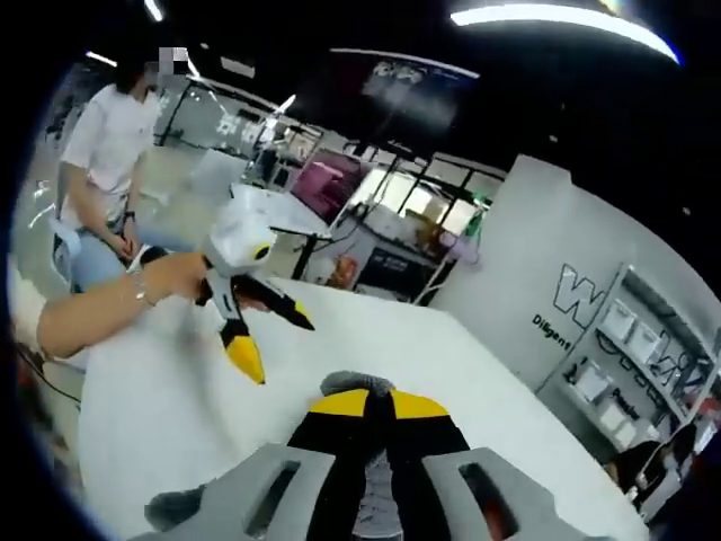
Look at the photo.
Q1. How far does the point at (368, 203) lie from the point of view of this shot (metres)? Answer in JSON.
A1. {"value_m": 2.40}

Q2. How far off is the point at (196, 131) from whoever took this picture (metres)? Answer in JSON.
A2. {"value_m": 3.23}

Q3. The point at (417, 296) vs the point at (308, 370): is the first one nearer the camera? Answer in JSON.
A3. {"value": false}

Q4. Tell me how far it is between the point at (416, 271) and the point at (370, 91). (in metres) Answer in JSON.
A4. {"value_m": 2.24}

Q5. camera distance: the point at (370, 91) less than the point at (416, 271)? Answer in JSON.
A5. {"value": true}

